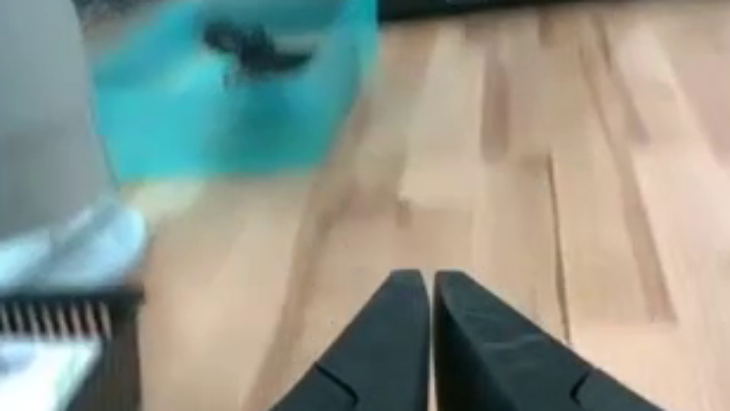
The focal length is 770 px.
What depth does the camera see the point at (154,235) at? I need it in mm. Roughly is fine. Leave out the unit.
448

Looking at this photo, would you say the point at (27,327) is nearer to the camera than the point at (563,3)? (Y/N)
Y.

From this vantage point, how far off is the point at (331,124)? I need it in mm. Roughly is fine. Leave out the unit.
521

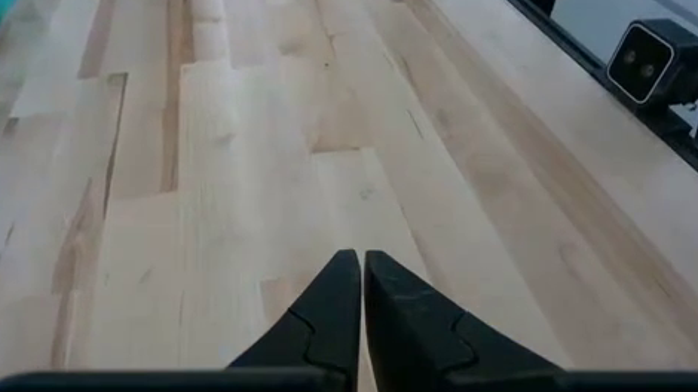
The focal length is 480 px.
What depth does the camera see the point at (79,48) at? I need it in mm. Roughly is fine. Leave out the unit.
422

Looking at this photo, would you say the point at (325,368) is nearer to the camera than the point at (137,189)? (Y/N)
Y.

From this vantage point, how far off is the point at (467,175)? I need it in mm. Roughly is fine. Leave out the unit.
311

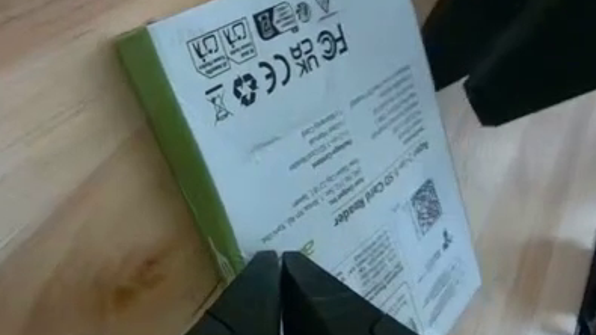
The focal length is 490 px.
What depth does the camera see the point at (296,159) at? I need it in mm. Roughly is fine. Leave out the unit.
108

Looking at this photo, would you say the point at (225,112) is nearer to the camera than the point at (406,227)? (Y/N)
Y.

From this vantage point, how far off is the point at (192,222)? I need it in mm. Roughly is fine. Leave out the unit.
100

